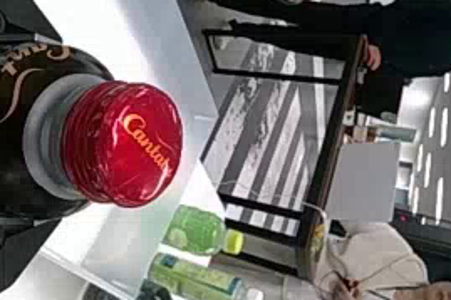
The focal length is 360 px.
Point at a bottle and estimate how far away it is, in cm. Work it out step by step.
Location: (198, 235)
Edge pixels: (199, 254), (212, 214)
Apparent size = sqrt((212 - 199)^2 + (254 - 214)^2) = 42 px
Real size: about 5.6 cm
Distance = focal length * real size / apparent size = 360 * 5.6 / 42 = 48.0 cm
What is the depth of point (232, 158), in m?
3.167
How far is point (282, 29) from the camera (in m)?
2.115
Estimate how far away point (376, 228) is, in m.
1.599
